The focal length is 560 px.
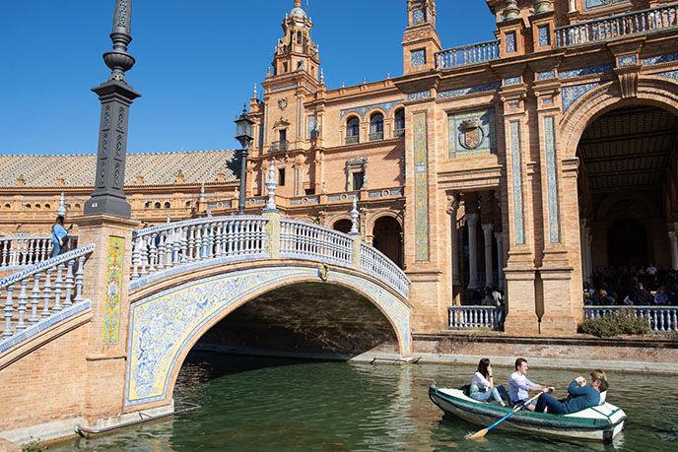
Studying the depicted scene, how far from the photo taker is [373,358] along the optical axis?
17359 millimetres

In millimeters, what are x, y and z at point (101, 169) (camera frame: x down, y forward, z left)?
(-792, 7926, 3341)

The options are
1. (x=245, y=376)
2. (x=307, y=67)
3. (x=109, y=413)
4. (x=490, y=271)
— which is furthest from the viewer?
(x=307, y=67)

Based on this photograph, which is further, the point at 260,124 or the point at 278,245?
the point at 260,124

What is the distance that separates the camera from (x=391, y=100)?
34812mm

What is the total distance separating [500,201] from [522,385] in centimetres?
983

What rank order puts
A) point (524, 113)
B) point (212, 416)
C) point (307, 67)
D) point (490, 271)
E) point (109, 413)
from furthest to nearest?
point (307, 67)
point (490, 271)
point (524, 113)
point (212, 416)
point (109, 413)

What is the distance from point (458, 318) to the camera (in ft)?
59.3

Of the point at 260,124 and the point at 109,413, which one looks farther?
the point at 260,124

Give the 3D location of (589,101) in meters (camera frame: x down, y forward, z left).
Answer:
(-3.81, 17.23, -7.69)

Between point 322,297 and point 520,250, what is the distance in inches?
255

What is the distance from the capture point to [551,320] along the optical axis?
53.6ft

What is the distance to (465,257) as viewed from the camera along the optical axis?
107 ft

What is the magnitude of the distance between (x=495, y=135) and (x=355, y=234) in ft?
22.4

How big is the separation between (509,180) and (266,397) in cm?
1032

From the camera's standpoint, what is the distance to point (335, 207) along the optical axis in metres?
29.9

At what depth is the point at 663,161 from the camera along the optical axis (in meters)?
25.1

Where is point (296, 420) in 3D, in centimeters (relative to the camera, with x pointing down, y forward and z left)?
(342, 984, 75)

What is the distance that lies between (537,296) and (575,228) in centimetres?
231

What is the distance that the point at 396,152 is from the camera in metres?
33.3

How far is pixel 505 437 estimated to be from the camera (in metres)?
8.80

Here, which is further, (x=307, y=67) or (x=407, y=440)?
(x=307, y=67)

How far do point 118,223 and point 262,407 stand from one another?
491 cm
